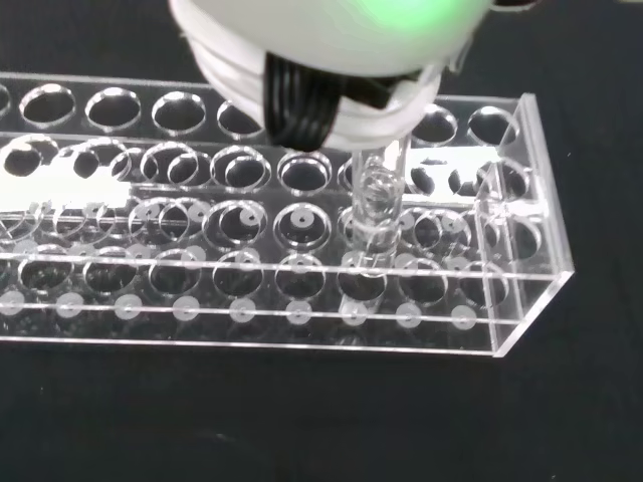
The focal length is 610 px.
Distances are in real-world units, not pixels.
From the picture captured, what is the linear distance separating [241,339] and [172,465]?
0.055 metres

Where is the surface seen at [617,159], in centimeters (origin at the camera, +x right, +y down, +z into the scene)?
(15.8, -4.5, 33.6)

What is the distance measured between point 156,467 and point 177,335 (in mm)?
52

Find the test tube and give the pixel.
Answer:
(373, 217)

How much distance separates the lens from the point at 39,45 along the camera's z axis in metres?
0.343

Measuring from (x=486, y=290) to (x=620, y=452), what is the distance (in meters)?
0.082

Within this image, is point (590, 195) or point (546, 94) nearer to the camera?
point (590, 195)

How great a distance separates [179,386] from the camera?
0.248m

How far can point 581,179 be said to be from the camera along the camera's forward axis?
12.83 inches

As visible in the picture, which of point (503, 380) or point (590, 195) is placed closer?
point (503, 380)

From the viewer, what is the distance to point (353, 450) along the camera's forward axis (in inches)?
9.48

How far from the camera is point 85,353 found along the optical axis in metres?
0.251

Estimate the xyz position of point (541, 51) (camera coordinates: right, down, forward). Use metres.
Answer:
(0.132, -0.116, 0.378)

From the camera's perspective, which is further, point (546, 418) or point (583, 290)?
point (583, 290)

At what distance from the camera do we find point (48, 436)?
0.767 feet

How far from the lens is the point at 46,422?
23.6 cm

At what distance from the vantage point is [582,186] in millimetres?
323

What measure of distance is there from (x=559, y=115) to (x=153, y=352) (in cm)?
25.3
